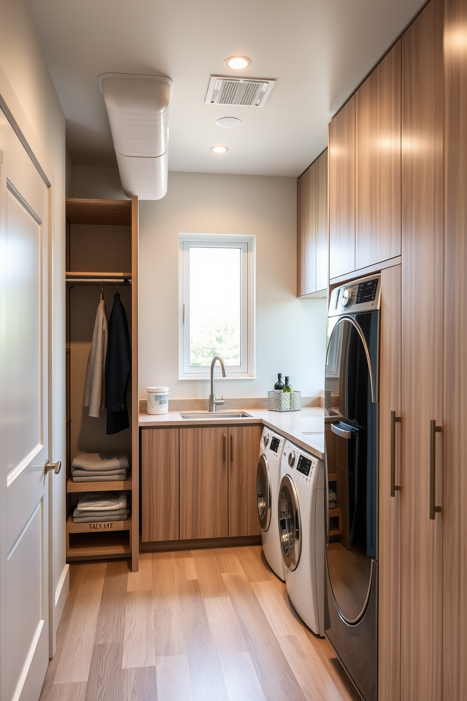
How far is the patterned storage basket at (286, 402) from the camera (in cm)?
384.4
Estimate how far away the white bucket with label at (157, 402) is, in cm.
360.9
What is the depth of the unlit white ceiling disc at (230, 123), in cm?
294.1
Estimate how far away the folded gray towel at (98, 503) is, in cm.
329.9
